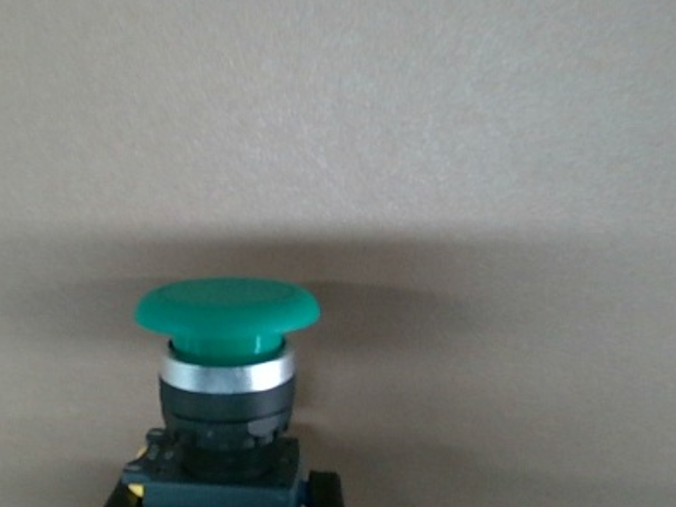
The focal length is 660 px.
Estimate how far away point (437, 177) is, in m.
0.168
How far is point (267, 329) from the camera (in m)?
0.145
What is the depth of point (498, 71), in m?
0.164
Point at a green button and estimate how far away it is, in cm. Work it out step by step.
Position in the image: (225, 321)
Edge pixels: (137, 322), (315, 322)
Size in the image = 315 - 137 = 178 px
True size ~ 4.0 cm
Depth = focal length * true size / size in the image = 660 * 4.0 / 178 = 14.8 cm
